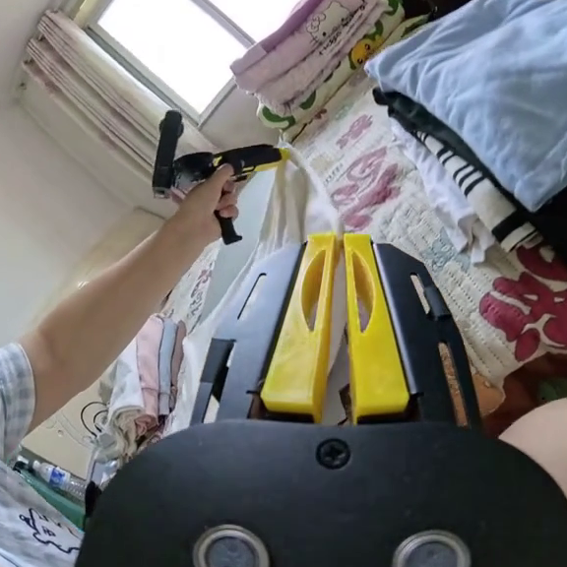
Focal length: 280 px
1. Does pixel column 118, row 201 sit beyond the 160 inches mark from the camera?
no
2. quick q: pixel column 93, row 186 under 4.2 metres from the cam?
yes
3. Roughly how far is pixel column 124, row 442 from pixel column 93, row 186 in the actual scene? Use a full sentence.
In the real scene, pixel column 124, row 442 and pixel column 93, row 186 are separated by 2513 millimetres, point to point.
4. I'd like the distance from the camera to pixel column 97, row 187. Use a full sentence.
Relative to the camera, pixel column 97, row 187 sits at a depth of 2409 millimetres.
